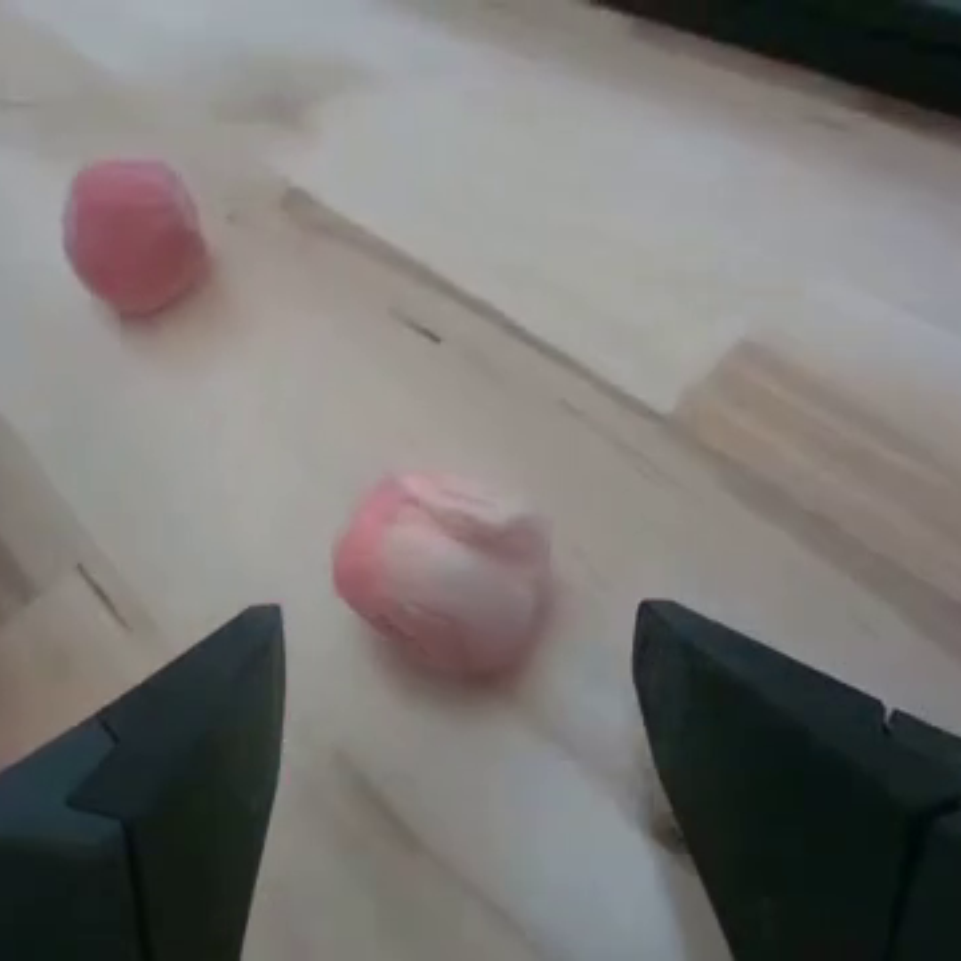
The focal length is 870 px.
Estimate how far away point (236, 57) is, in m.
0.258
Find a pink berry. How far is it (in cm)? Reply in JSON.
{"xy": [129, 217], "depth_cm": 18.6}
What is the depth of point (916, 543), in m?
0.127
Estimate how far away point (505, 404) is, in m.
0.159
